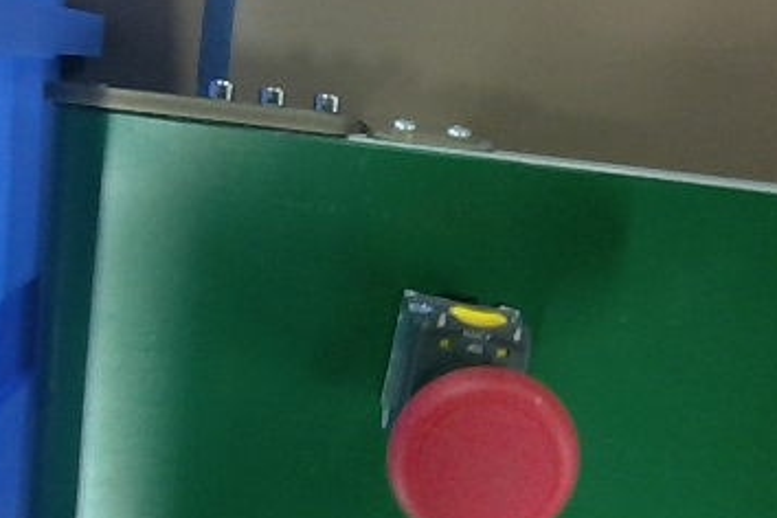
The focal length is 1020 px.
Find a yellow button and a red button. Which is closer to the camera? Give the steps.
Yellow button: at (475, 317), depth ≈ 26.3 cm
Red button: at (486, 446), depth ≈ 23.0 cm
Depths: 23.0 < 26.3
Answer: red button
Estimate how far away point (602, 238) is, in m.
0.269
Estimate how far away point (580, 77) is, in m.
0.333
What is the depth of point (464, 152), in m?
0.267
